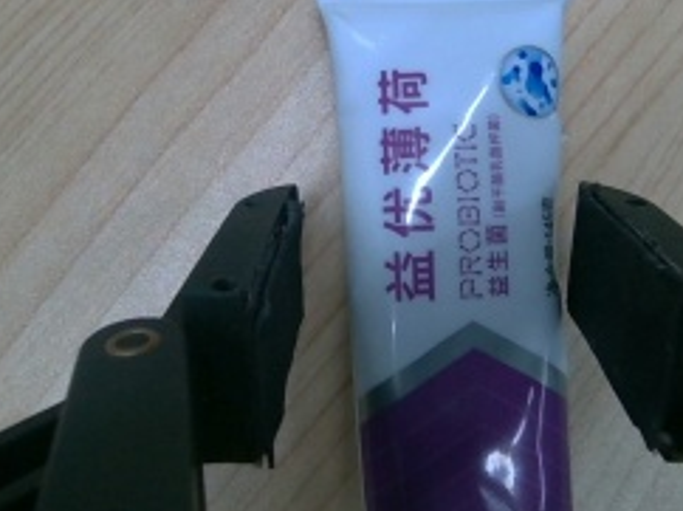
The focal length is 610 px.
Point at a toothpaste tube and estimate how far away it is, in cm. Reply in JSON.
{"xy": [444, 46], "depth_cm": 10.4}
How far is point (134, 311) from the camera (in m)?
0.114
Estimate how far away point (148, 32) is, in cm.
11.7
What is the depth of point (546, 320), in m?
0.099
